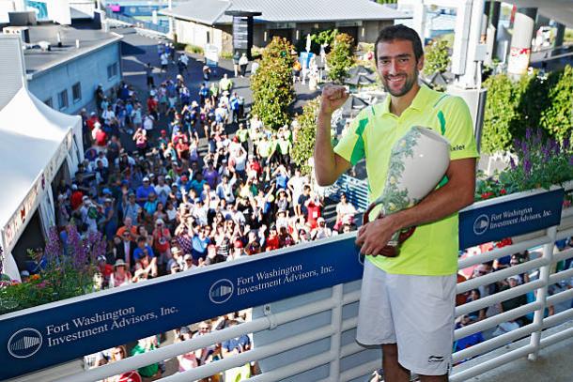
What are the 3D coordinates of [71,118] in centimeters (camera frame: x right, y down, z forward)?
(-534, -180, 1522)

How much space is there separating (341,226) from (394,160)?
9543 millimetres

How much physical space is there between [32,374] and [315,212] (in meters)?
10.1

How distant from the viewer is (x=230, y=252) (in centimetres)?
1058

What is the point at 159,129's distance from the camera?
79.6 ft

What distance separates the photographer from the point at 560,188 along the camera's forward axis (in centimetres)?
389

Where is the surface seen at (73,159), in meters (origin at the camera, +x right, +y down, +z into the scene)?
(-5.38, -0.81, 15.45)

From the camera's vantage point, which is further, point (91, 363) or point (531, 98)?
point (531, 98)

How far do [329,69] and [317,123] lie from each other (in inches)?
1190

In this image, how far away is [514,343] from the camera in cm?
415

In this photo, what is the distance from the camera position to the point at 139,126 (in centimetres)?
2233

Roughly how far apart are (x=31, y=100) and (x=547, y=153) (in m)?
11.9

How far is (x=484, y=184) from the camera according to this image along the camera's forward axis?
4141 millimetres

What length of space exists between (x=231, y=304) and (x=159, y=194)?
10.7 m

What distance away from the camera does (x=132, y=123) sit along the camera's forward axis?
74.0 ft

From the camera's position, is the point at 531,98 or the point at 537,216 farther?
the point at 531,98

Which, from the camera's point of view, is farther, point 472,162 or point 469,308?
point 469,308

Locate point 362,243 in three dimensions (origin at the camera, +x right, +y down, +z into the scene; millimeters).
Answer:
(318, 221, 2568)

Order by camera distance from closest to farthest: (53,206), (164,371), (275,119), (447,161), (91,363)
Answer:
(447,161)
(91,363)
(164,371)
(53,206)
(275,119)

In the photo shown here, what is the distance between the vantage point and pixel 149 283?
2463 millimetres

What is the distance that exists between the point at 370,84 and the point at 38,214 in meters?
20.7

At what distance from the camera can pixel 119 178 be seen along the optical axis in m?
14.9

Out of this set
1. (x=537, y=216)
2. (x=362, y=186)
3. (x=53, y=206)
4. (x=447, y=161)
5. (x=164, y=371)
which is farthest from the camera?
(x=362, y=186)
